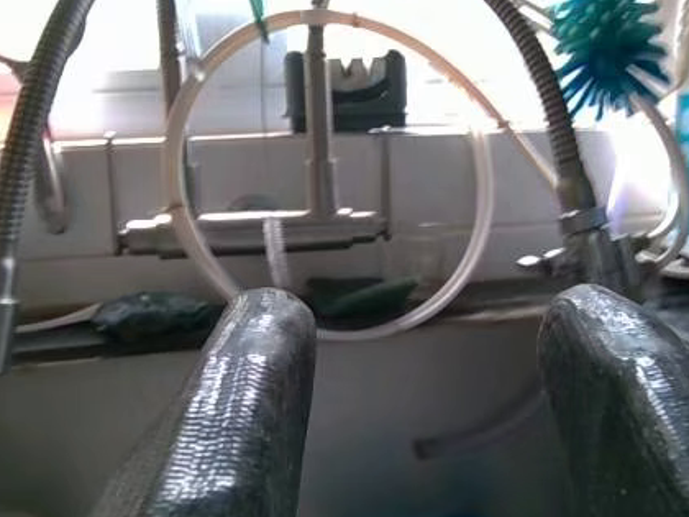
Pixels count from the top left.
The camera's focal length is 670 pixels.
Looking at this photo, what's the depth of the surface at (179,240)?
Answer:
About 42.9 cm from the camera.
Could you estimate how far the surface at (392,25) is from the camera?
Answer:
Somewhere near 42.6 cm.
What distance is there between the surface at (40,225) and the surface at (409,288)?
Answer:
Just about 26.5 cm.
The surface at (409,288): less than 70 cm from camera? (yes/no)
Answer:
Yes.
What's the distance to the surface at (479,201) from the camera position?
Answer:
Roughly 50.5 cm from the viewpoint.
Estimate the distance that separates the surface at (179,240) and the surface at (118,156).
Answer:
Just about 7.9 cm.
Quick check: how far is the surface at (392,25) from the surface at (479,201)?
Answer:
approx 15.1 cm
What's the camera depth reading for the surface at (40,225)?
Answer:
Its depth is about 47.3 cm.
